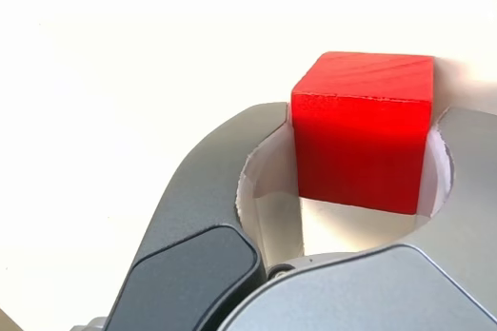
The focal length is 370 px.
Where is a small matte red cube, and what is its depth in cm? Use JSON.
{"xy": [360, 105], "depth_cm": 10.2}
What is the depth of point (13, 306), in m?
0.373
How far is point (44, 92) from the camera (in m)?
0.200
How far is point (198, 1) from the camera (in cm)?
14.7
